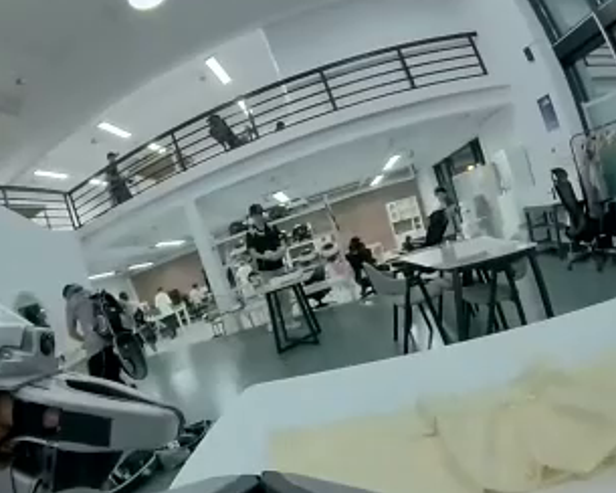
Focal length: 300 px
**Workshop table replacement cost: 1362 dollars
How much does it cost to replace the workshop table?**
Replacing the workshop table costs 1362 dollars.

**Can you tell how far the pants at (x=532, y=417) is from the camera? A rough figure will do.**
About 35 cm.

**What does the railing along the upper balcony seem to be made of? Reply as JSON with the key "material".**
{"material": "metal"}

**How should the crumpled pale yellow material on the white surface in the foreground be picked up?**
Pinch a raised fold gently and lift it slowly, since it looks thin and soft.

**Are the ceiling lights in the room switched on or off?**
The ceiling lights are switched on.

